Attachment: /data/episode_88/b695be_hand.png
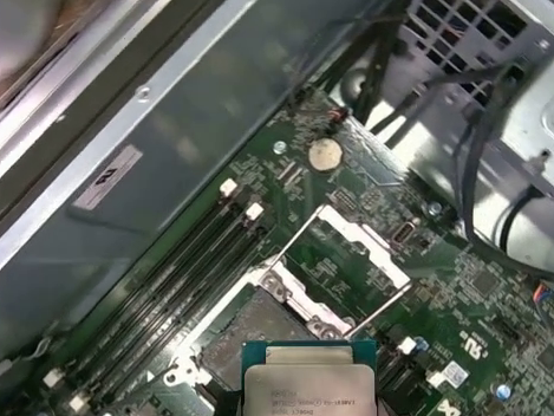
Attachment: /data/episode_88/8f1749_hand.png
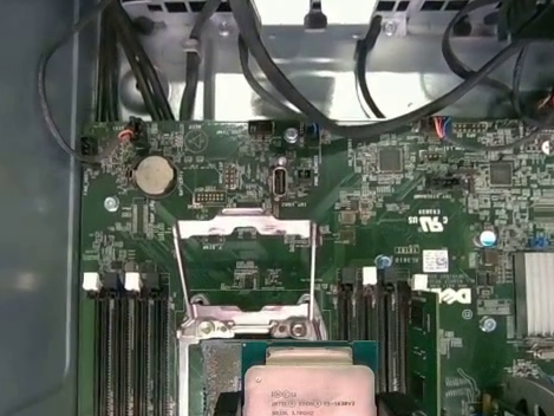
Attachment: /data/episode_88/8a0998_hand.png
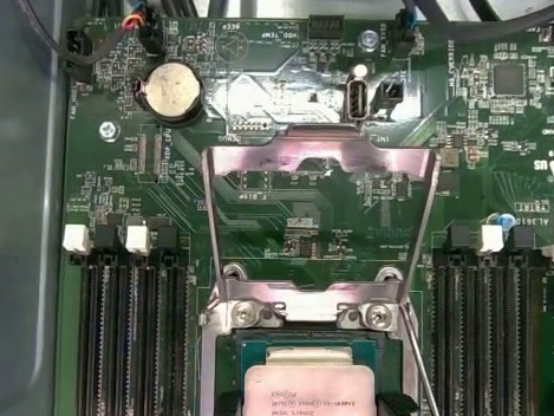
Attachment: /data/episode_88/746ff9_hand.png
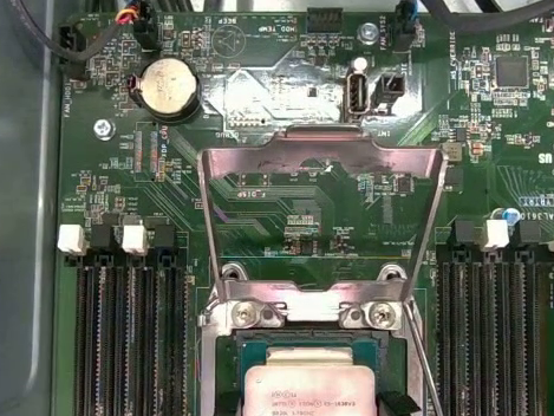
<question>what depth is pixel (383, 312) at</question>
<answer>156 mm.</answer>
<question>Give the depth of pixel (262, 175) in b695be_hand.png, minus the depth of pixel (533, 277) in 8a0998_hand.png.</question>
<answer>131 mm.</answer>
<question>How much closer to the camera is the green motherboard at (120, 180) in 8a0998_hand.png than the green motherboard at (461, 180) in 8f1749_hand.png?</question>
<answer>73 mm.</answer>
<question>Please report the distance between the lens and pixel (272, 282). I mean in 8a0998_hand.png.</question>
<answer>164 mm.</answer>
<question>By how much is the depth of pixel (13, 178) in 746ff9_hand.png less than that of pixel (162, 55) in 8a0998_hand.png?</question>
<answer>30 mm.</answer>
